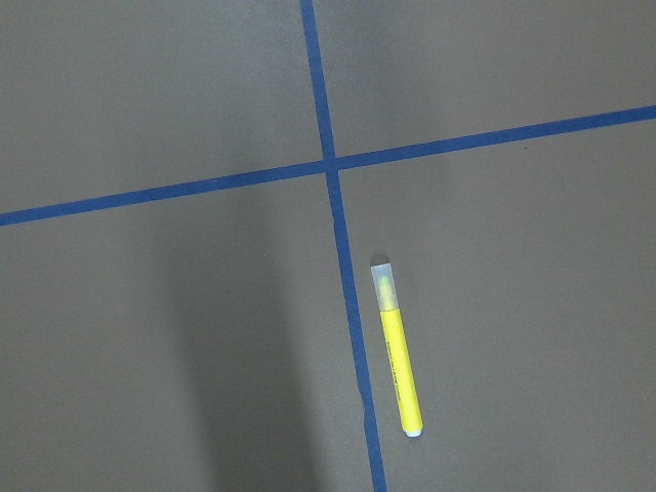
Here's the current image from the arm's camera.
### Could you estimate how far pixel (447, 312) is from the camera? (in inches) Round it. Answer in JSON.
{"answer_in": 15}

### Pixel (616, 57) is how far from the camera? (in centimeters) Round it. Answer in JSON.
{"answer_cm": 37}

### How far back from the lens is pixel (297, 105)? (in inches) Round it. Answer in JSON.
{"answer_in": 15}

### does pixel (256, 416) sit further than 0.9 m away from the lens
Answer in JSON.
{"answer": false}

